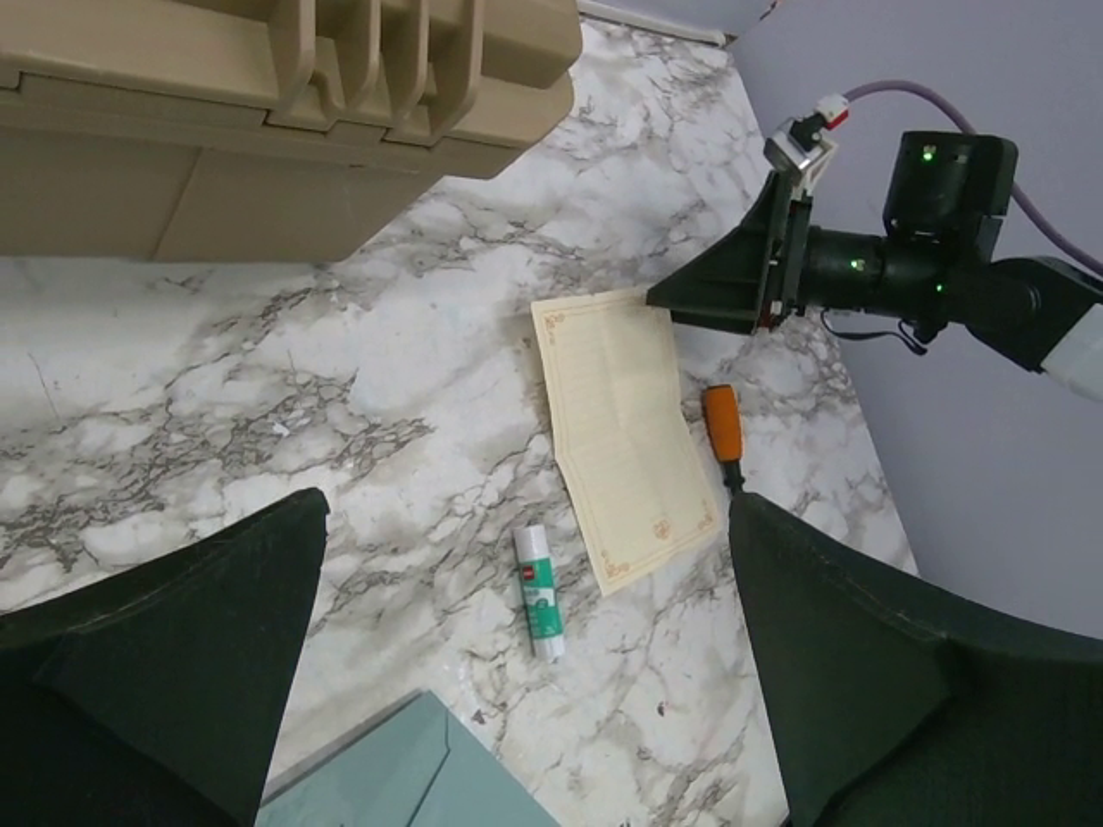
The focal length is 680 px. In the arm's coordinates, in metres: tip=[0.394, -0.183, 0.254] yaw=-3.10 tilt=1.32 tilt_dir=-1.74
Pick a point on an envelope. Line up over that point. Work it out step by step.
Envelope: pixel (419, 771)
Spot straight below the gripper: (235, 600)
Error right in the picture: about 0.106 m
Error up in the picture: about -0.080 m
Picture right, in the arm's axes = (cos(yaw), sin(yaw)) = (cos(-3.10), sin(-3.10)) = (-0.999, -0.042)
Picture up, in the arm's axes = (-sin(yaw), cos(yaw)) = (0.042, -0.999)
Move = error right * picture right + error up * picture up = 0.106 * (-0.999, -0.042) + (-0.080) * (0.042, -0.999) = (-0.109, 0.075) m
Goal = tip + move = (0.394, -0.183) + (-0.109, 0.075) = (0.285, -0.108) m
Distance to move = sqrt((-0.109)^2 + 0.075^2) = 0.132 m
Lined up before the move (within 0.02 m)? 0.132 >= 0.02, so no
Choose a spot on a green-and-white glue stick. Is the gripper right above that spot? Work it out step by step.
Green-and-white glue stick: pixel (535, 559)
Spot straight below the gripper: (235, 600)
Error right in the picture: about 0.166 m
Error up in the picture: about 0.035 m
Picture right, in the arm's axes = (cos(yaw), sin(yaw)) = (cos(-3.10), sin(-3.10)) = (-0.999, -0.042)
Picture up, in the arm's axes = (-sin(yaw), cos(yaw)) = (0.042, -0.999)
Move = error right * picture right + error up * picture up = 0.166 * (-0.999, -0.042) + 0.035 * (0.042, -0.999) = (-0.164, -0.042) m
Goal = tip + move = (0.394, -0.183) + (-0.164, -0.042) = (0.230, -0.225) m
Distance to move = sqrt((-0.164)^2 + (-0.042)^2) = 0.169 m
Lined up (within 0.02 m)? 0.169 >= 0.02, so no
